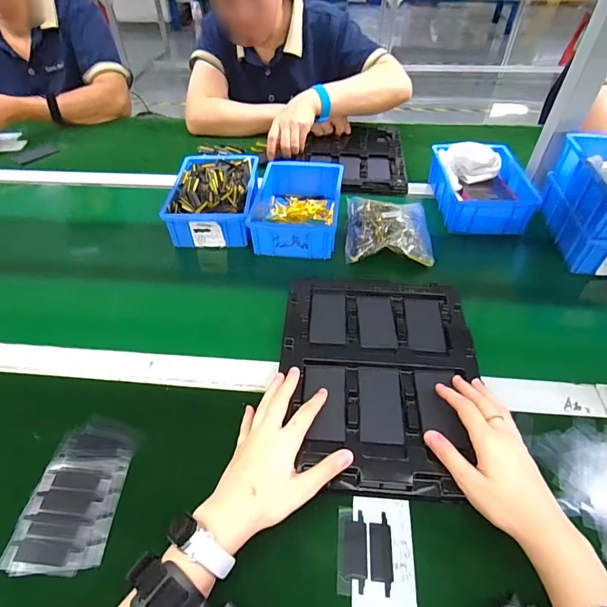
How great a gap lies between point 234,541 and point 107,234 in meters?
1.281

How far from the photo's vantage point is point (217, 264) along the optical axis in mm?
675

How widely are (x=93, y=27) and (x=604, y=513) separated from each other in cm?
137.9

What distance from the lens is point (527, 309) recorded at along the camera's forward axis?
76.4cm

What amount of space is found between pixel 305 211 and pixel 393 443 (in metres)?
0.420

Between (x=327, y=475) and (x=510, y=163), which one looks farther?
(x=510, y=163)

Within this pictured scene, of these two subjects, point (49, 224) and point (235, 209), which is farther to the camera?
point (49, 224)

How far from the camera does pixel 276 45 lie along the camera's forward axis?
0.927m

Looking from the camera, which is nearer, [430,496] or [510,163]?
[430,496]

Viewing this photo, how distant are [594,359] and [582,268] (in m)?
0.158

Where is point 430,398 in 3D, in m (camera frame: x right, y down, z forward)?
(0.132, 0.100, 0.411)

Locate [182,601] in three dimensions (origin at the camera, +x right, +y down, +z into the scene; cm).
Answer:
(-8.4, 20.6, 26.4)

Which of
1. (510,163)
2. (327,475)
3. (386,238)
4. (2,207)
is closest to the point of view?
(327,475)

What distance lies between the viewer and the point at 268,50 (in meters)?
0.929

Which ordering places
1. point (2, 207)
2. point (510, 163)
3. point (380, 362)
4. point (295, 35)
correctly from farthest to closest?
point (2, 207)
point (295, 35)
point (510, 163)
point (380, 362)

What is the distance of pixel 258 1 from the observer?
84.9 centimetres

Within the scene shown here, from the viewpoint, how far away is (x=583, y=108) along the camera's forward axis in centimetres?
63.3

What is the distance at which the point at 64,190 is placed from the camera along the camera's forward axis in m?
1.341

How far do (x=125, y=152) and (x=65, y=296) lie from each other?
1.442 ft

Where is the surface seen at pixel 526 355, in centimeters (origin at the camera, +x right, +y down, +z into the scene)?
(44.5, 10.4, 79.5)

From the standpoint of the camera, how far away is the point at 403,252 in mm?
593

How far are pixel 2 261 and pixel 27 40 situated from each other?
57.9 cm

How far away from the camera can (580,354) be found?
0.664m
